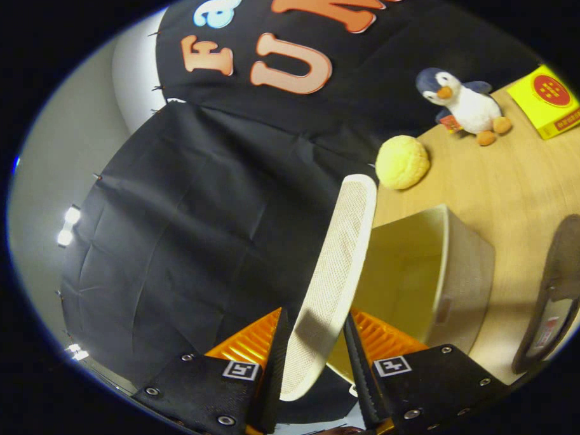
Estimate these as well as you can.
- sensor-to-plush penguin @ 466,103 distance (centimetres): 23.9
- nearest pick (the open beige storage box @ 464,266, the round yellow soft ball @ 401,162): open beige storage box
- distance camera to pixel 391,258 (centimetres): 36.8
- pixel 220,201 distance from viewpoint (centimetres): 88.0
- dist pixel 391,258 to the plush penguin @ 466,103 (centimetres): 41.3
- pixel 392,343 compared to pixel 188,232, nearer: pixel 392,343
